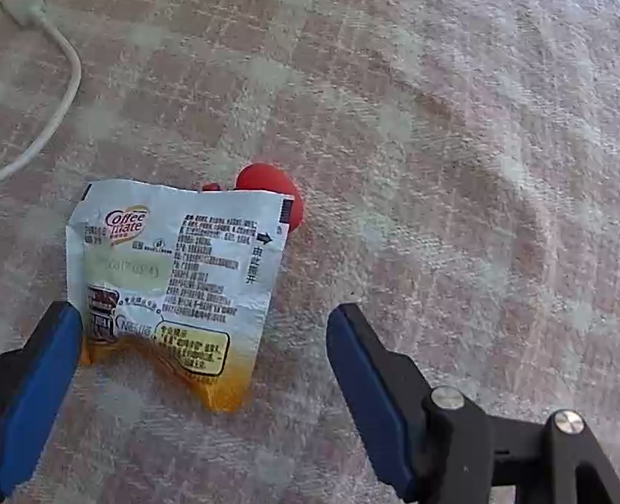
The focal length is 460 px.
[INFO] the surface at (140, 337)/the surface at (536, 263) farther from lens: The surface at (536, 263)
[INFO] the red ball at (266, 175)/the surface at (438, 429) farther from lens: The red ball at (266, 175)
[INFO] the surface at (249, 314)/the surface at (11, 399) farther from lens: The surface at (249, 314)
